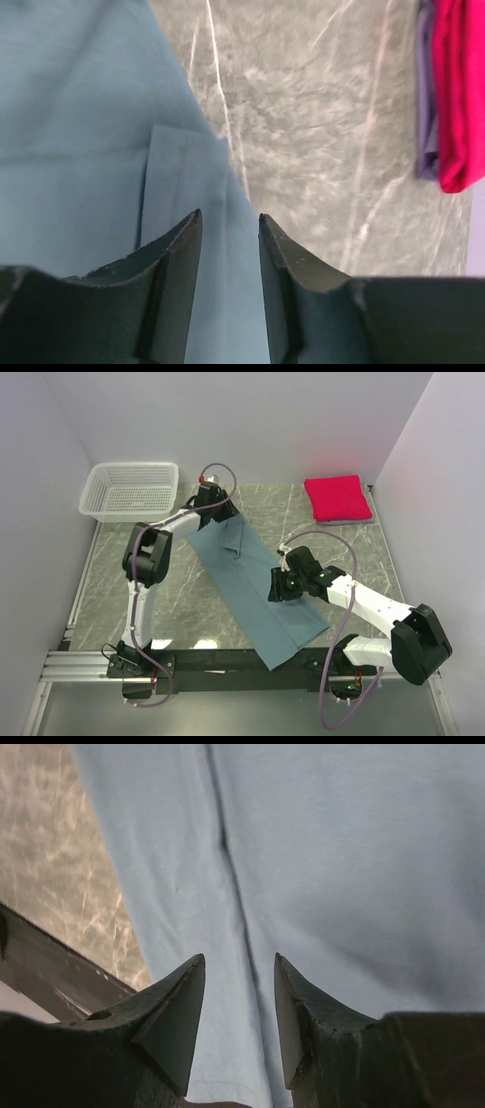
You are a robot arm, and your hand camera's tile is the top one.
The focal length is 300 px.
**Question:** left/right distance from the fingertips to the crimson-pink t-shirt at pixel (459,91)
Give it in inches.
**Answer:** 9.3in to the right

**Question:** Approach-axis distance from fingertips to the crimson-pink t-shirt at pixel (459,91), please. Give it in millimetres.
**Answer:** 197mm

